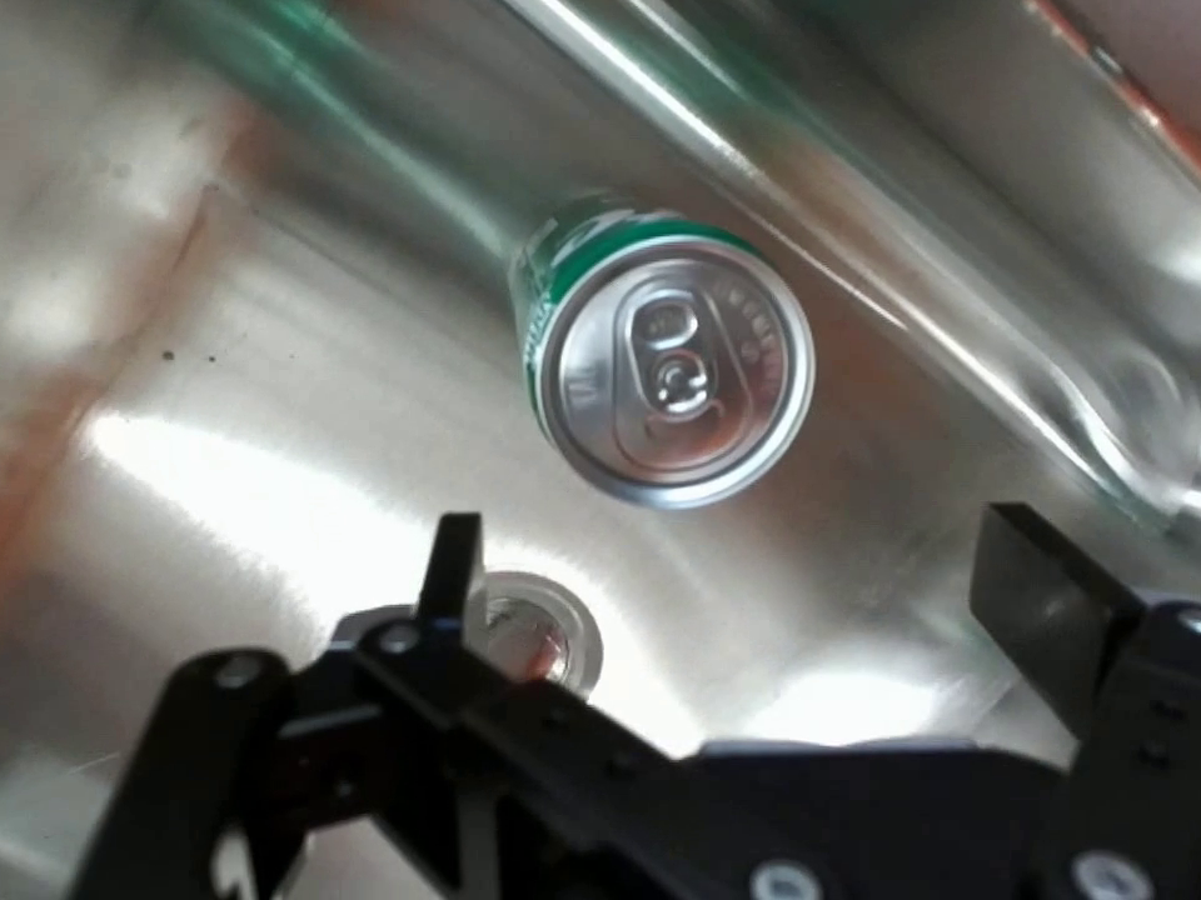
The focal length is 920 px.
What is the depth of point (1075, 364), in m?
0.25
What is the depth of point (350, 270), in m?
0.24
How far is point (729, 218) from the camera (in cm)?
24.8
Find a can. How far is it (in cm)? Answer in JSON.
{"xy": [668, 348], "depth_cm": 16.6}
